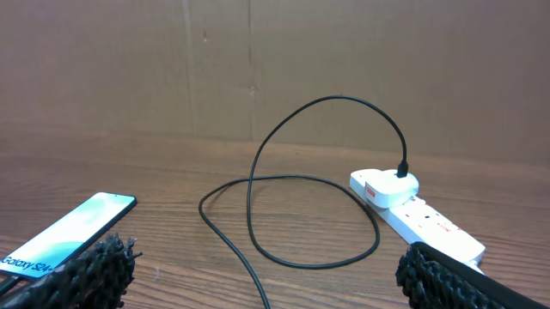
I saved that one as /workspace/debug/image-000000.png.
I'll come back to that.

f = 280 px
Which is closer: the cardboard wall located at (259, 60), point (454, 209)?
point (454, 209)
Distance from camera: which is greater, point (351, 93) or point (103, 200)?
point (351, 93)
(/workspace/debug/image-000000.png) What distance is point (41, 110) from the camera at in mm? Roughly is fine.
742 mm
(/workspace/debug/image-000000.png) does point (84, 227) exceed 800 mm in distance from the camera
nope
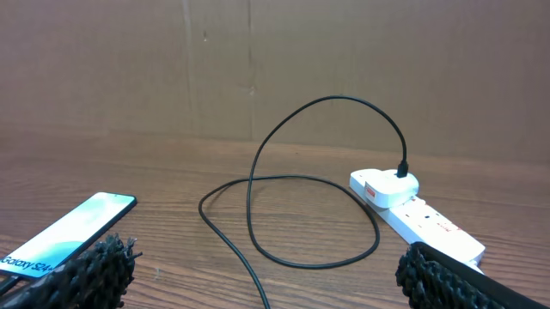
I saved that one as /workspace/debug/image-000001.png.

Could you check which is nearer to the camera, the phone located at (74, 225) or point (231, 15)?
the phone located at (74, 225)
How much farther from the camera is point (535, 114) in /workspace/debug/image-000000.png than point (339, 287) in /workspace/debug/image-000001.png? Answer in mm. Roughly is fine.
228 mm
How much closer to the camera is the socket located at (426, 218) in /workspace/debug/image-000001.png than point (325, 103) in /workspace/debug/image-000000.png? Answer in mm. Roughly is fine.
235 mm
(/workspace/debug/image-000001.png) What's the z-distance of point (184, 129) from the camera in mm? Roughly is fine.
682 mm
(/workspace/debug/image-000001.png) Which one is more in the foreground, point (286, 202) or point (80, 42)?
point (286, 202)
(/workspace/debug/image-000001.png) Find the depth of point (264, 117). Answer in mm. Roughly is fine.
631 mm
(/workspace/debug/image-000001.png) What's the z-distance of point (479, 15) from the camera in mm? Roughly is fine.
480 mm
